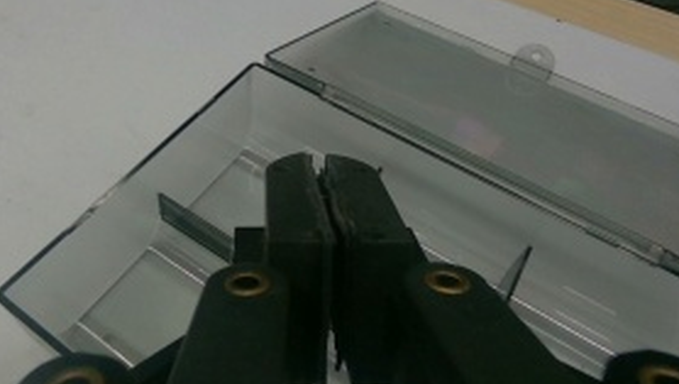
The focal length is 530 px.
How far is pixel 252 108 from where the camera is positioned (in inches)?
8.83

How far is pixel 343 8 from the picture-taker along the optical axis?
32.4 cm

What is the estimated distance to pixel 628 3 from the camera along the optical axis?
0.369m

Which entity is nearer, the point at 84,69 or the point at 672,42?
the point at 84,69

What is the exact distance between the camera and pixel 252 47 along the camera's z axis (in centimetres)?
28.9

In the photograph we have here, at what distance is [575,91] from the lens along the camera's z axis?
0.967ft

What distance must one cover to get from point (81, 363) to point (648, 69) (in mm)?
342

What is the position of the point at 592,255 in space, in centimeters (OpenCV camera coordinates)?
(8.6, 2.1, 19.6)

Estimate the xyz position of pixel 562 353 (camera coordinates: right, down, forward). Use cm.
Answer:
(7.8, 5.7, 20.3)

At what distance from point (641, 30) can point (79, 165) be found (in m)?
0.339

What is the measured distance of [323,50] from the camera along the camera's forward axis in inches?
10.13

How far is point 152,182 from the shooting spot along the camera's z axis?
181 mm

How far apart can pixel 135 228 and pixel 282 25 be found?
16.7 centimetres

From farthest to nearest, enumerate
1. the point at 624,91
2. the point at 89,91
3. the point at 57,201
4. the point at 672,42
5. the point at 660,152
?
the point at 672,42 → the point at 624,91 → the point at 660,152 → the point at 89,91 → the point at 57,201

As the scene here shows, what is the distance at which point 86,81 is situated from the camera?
0.254 m

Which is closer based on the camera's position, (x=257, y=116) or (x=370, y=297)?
(x=370, y=297)

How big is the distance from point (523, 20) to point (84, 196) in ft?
0.899
